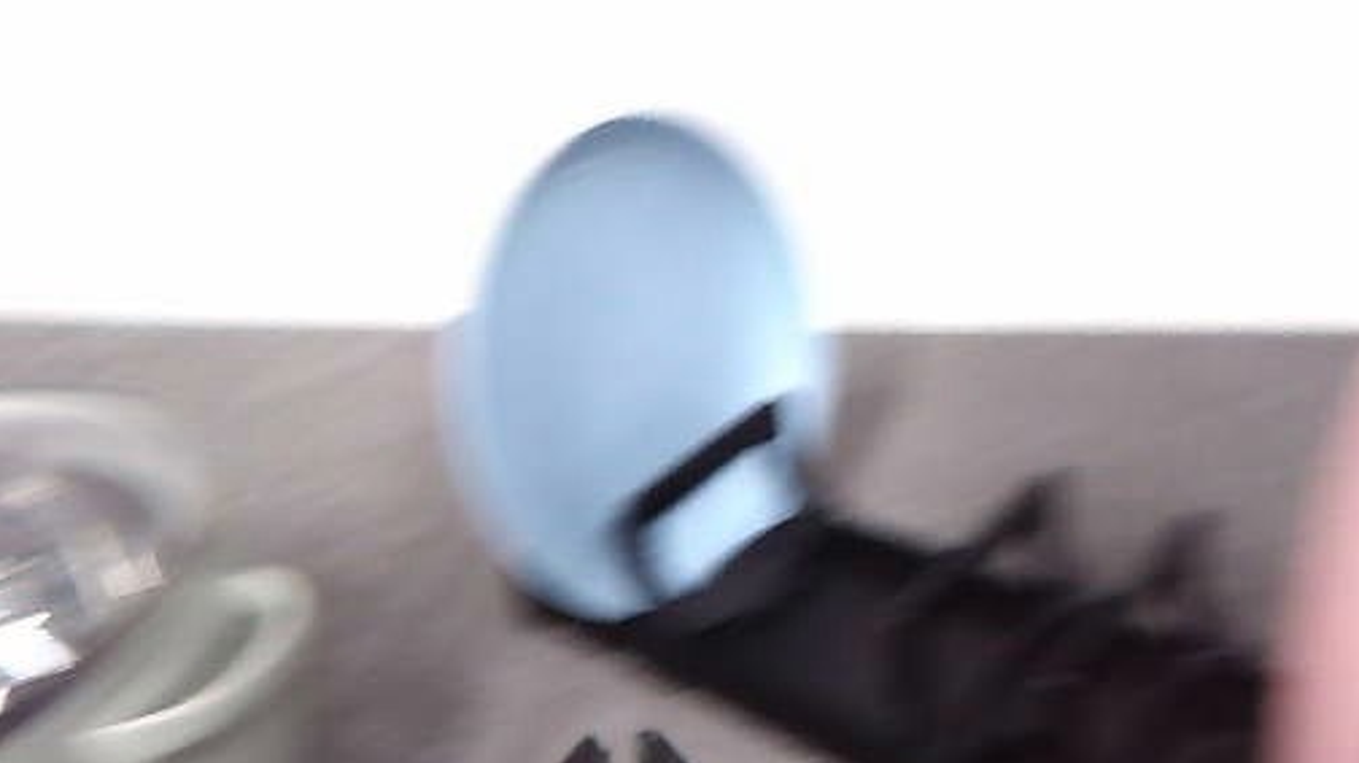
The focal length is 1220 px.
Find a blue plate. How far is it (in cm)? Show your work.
Location: (629, 351)
Endpoints: (550, 163), (708, 585)
Size in the image = sqrt((708 - 550)^2 + (585 - 163)^2) = 451 px
Actual size ≈ 18.5 cm
Distance = focal length * actual size / size in the image = 1220 * 18.5 / 451 = 50.0 cm
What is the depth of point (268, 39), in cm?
77.0
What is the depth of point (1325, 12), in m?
0.58
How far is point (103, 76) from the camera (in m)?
0.82
